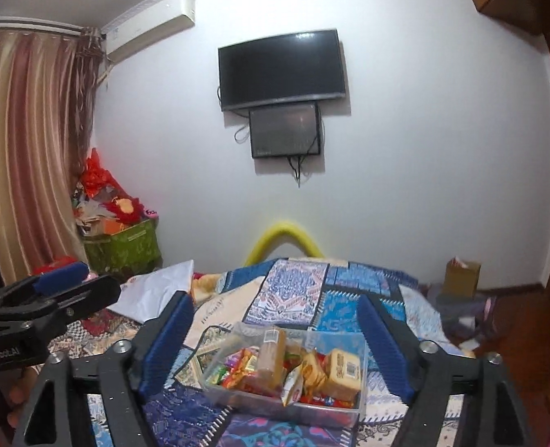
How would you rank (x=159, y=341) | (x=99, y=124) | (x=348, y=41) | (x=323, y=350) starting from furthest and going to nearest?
1. (x=99, y=124)
2. (x=348, y=41)
3. (x=323, y=350)
4. (x=159, y=341)

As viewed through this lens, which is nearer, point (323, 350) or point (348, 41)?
point (323, 350)

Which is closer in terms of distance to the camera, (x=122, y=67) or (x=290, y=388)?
(x=290, y=388)

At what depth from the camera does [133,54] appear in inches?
58.34

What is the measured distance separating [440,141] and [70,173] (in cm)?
262.4

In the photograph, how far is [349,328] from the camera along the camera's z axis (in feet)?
1.699

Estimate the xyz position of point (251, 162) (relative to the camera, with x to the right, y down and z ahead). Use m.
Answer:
(-0.142, -0.368, 1.499)

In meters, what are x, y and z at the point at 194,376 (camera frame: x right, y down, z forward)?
(-0.164, 0.309, 0.426)

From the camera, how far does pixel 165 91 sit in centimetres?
150.6

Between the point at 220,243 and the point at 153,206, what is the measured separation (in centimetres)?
61.7

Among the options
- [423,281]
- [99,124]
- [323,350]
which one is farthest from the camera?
[99,124]

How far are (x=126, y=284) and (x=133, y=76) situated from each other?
159.1cm

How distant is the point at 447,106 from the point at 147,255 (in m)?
2.203

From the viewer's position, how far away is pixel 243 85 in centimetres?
129.7

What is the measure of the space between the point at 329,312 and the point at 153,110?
1.763 m

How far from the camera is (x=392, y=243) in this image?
1.408 meters

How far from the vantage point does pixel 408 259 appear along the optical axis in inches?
55.35

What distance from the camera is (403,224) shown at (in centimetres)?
136.2

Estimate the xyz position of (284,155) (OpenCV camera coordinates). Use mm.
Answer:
(53, -375, 1363)

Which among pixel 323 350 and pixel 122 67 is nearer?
pixel 323 350

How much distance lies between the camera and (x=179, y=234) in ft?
5.821

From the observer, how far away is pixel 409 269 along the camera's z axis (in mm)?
1420

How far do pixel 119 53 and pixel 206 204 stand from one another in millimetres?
1548
